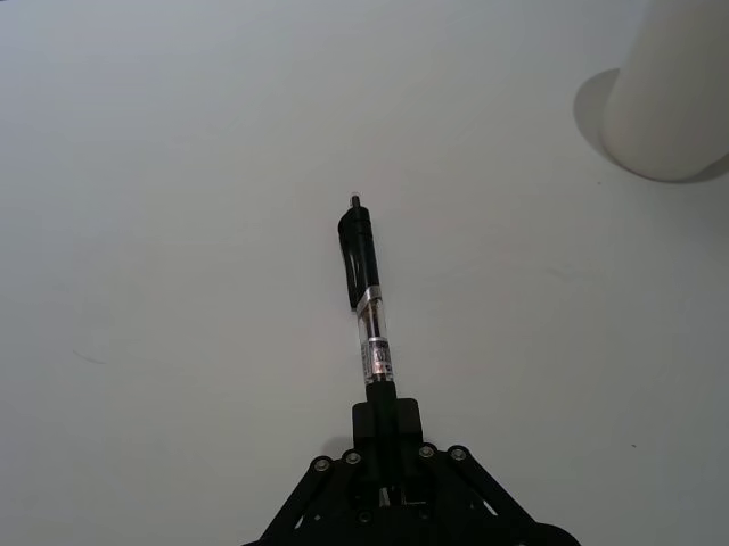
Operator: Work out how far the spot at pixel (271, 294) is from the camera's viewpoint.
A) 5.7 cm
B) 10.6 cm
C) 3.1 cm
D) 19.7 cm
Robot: D) 19.7 cm
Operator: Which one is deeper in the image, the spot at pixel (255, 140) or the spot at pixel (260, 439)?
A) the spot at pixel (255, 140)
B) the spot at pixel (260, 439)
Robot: A) the spot at pixel (255, 140)
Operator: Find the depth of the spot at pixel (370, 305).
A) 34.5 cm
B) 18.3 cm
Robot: B) 18.3 cm
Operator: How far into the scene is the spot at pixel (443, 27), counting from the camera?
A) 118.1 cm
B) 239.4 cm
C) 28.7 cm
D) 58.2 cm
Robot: C) 28.7 cm
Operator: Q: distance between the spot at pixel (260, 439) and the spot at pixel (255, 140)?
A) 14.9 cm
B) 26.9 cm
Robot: A) 14.9 cm
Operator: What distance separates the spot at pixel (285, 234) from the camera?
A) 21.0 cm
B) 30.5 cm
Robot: A) 21.0 cm
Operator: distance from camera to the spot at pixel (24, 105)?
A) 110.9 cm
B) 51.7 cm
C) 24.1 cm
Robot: C) 24.1 cm
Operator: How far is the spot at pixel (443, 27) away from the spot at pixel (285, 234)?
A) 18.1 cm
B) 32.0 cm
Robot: A) 18.1 cm
